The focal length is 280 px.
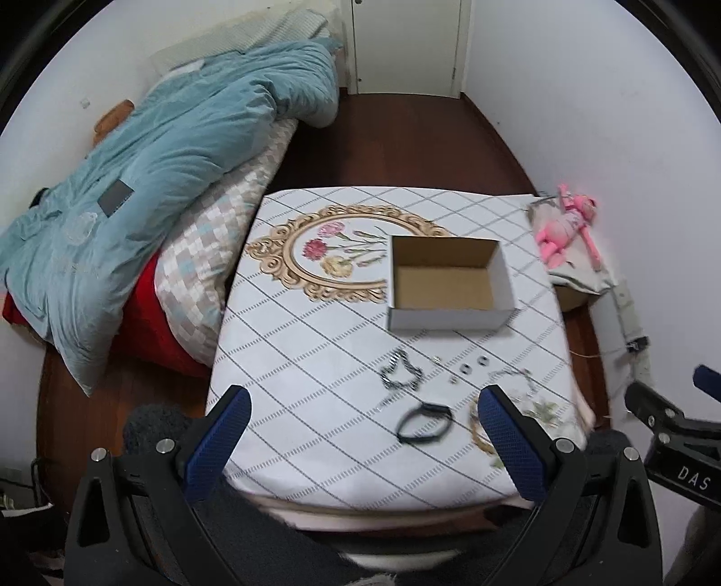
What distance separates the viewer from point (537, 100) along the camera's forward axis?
0.81 metres

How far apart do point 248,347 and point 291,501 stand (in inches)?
9.01

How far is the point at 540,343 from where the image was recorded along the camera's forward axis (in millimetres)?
369

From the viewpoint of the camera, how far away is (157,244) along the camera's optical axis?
1.340 feet

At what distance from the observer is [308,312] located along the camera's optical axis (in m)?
0.41

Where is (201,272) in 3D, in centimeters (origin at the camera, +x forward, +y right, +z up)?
(43.5, -28.9, 6.2)

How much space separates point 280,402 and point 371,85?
7.596 ft

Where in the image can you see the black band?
(424, 422)

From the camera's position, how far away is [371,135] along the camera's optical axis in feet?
4.59

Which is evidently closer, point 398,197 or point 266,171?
point 398,197

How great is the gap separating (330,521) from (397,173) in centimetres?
133.1

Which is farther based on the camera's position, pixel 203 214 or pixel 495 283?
pixel 203 214

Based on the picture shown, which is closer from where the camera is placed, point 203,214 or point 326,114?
point 203,214

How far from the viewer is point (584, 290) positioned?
669mm

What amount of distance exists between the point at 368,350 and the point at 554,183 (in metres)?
1.12

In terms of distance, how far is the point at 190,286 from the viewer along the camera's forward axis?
1.368 feet

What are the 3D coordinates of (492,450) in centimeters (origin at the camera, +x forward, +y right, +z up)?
(30.3, 17.3, -19.1)

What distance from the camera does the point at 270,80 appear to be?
539 mm
